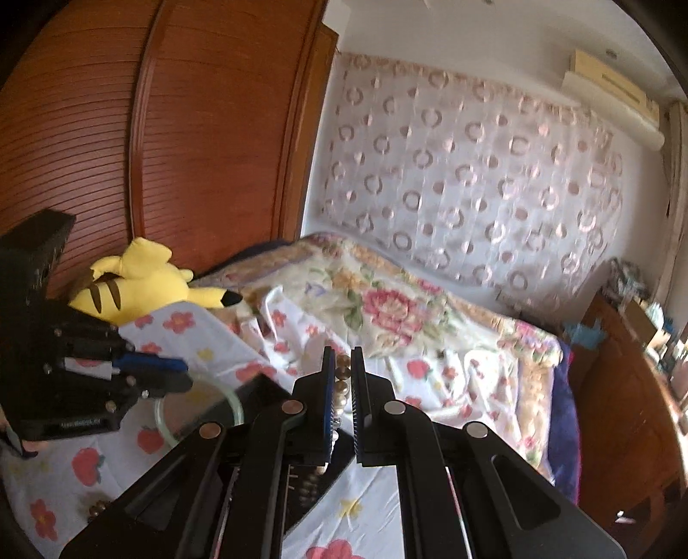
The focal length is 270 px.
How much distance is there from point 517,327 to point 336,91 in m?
2.09

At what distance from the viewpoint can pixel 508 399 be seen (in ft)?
2.15

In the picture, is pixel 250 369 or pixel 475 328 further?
pixel 475 328

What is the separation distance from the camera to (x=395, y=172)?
70.25 inches

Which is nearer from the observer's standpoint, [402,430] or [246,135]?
[402,430]

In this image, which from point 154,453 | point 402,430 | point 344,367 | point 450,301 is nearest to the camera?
point 402,430

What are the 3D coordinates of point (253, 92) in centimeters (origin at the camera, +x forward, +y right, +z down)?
(77.0, -34.5, -76.3)

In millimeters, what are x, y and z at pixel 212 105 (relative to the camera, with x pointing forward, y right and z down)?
(665, -449, -636)

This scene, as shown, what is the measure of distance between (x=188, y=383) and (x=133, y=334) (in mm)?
265

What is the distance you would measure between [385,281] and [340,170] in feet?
4.09

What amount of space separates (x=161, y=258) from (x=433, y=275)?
1.80 metres

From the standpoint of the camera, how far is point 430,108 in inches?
57.44

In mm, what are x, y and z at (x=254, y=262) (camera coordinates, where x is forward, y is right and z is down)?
(1019, -355, -108)

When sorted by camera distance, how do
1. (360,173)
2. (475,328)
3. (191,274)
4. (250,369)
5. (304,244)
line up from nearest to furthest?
(250,369) < (191,274) < (475,328) < (304,244) < (360,173)

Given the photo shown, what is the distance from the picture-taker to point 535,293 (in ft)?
5.07

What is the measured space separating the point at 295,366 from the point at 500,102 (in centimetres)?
194.4

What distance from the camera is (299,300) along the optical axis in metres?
0.91

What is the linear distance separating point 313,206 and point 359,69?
1270mm

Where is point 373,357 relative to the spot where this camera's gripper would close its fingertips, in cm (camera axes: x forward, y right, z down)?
(63.5, 8.9, 16.2)

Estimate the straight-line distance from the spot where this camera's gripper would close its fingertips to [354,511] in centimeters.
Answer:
19.0

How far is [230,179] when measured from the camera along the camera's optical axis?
0.91 metres

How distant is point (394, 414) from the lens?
0.07 meters

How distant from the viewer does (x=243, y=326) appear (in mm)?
685

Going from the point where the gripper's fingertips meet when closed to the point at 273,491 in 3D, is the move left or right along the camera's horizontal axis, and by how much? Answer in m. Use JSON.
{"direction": "left", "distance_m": 0.018}

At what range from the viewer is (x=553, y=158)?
1163 mm

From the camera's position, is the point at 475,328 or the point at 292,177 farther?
the point at 292,177

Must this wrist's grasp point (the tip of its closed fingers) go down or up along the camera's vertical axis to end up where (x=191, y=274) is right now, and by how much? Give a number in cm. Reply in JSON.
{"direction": "up", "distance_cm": 9.0}
